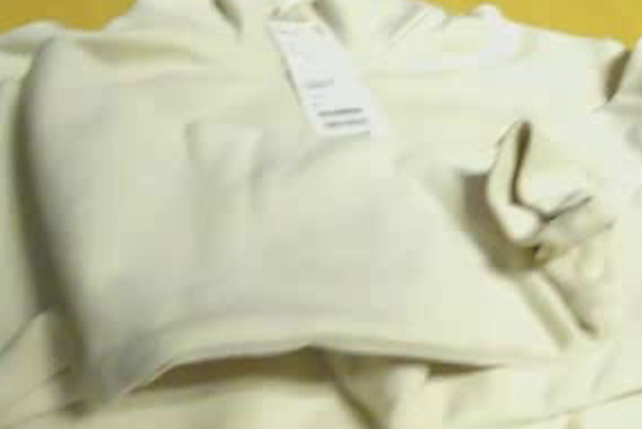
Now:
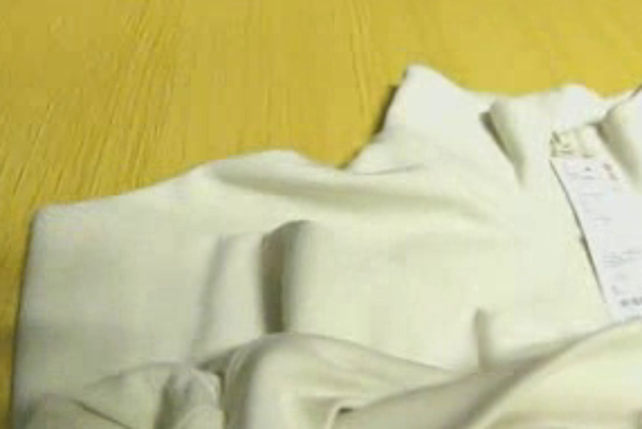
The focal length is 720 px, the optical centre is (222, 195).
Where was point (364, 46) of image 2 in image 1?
out of view
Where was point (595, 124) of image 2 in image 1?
[312, 1]
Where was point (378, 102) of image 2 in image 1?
out of view
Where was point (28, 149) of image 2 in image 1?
out of view
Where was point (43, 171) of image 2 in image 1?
out of view
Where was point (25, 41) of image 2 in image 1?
out of view
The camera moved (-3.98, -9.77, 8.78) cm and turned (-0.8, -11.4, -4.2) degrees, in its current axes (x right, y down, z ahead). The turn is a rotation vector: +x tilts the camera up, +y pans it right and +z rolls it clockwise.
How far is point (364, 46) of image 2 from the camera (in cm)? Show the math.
Same point in image 1: out of view, so can't triangulate
Depth ≈ 42.5 cm
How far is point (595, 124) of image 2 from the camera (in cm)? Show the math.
Same point in image 1: (312, 1)
Lens distortion: too large to triangulate
Depth ≈ 34.7 cm
